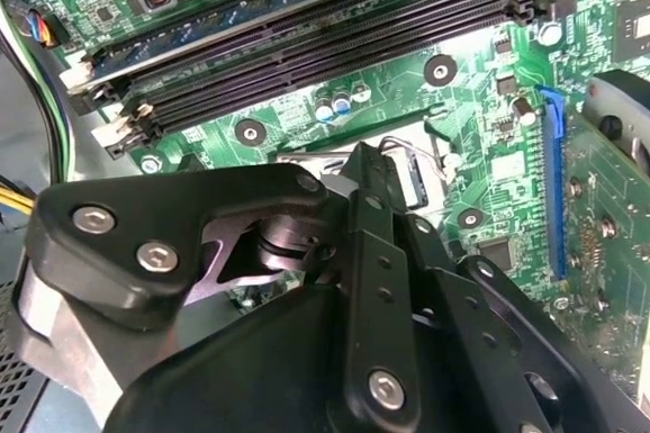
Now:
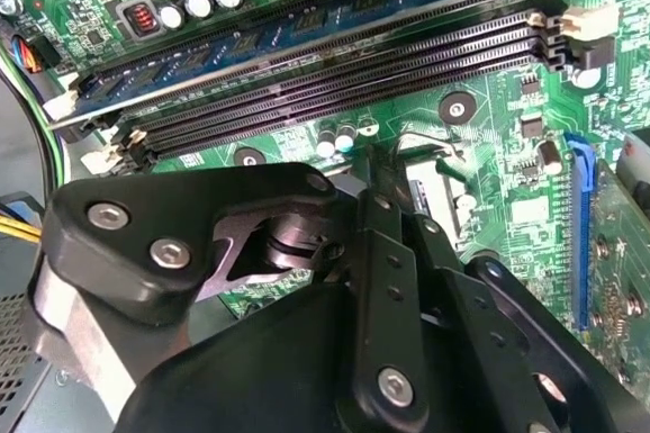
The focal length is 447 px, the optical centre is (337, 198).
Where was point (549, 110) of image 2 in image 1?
[520, 68]
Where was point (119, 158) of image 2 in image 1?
[129, 129]
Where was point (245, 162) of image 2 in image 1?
[246, 134]
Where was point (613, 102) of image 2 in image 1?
[573, 58]
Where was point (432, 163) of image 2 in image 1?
[420, 123]
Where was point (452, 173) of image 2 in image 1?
[438, 133]
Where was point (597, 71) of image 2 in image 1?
[559, 29]
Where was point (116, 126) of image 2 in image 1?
[122, 103]
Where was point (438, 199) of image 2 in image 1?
[426, 160]
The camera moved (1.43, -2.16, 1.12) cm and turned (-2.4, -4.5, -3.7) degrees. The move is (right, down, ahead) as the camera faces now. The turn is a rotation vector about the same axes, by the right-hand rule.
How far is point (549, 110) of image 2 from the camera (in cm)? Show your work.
Match in image 1: (520, 68)
Lens distortion: small
With the camera's turn undone = (520, 68) rotated by (2.4, 4.5, 3.7) degrees = (574, 56)
Disparity in y = 56 - 110 = -54 px
Pixels from centre = 56 - 198 = -142 px
Depth = (focal length * move down - pixels from centre * move ahead) / disparity = (447 * (-2.16) - (-142) * 1.12) / (-54) = (-965.52 - (-159.04)) / (-54) = -806.48 / (-54) = 14.9 cm
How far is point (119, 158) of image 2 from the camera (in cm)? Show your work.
Match in image 1: (129, 129)
Lens distortion: small
With the camera's turn undone = (129, 129) rotated by (2.4, 4.5, 3.7) degrees = (174, 100)
Disparity in y = 100 - 158 = -58 px
Pixels from centre = 100 - 198 = -98 px
Depth = (focal length * move down - pixels from centre * move ahead) / disparity = (447 * (-2.16) - (-98) * 1.12) / (-58) = (-965.52 - (-109.76)) / (-58) = -855.76 / (-58) = 14.8 cm
